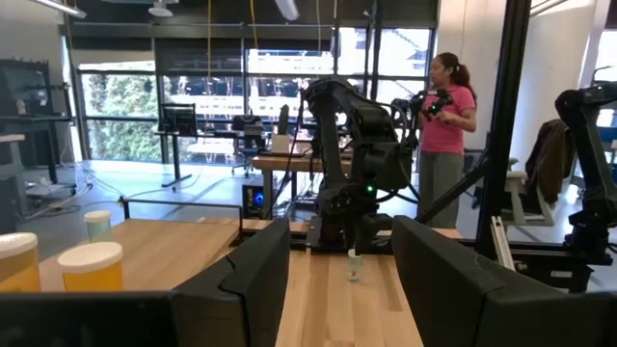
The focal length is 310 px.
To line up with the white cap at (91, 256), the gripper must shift left.
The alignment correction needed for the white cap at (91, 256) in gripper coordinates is 19 centimeters to the left and 9 centimeters down.
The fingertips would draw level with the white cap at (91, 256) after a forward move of 12 centimeters.
